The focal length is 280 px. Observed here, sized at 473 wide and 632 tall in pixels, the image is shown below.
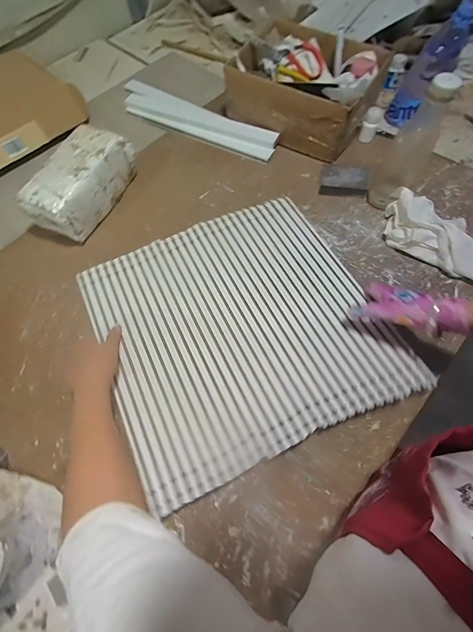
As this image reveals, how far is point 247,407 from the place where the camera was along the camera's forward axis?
0.42 meters

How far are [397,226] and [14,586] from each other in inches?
33.51

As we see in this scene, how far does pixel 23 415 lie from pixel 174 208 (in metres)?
0.49

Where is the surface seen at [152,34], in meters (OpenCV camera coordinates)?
(-0.298, -1.003, 0.998)

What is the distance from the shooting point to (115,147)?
1.934ft

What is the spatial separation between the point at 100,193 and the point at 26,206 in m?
0.14

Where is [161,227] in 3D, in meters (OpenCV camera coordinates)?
(-0.167, -0.197, 0.621)

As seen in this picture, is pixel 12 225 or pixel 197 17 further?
pixel 197 17

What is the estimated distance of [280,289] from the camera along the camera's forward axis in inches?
19.58

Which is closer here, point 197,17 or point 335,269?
point 335,269

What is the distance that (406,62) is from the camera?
0.75 meters

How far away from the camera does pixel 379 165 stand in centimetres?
64.6

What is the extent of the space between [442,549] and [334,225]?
21.53 inches

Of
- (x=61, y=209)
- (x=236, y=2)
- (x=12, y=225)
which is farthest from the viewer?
(x=236, y=2)

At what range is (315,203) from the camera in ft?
2.08

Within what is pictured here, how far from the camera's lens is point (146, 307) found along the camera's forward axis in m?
0.49

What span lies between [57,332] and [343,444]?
0.54 metres

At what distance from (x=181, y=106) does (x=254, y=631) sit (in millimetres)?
985

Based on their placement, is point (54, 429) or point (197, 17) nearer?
point (54, 429)

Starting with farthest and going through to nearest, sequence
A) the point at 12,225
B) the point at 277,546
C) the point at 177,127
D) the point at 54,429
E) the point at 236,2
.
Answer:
1. the point at 236,2
2. the point at 177,127
3. the point at 12,225
4. the point at 54,429
5. the point at 277,546

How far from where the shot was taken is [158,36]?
997 millimetres

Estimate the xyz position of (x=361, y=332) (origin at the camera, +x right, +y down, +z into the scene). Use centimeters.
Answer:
(20.4, 2.7, 45.8)

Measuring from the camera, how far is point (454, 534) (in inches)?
7.70
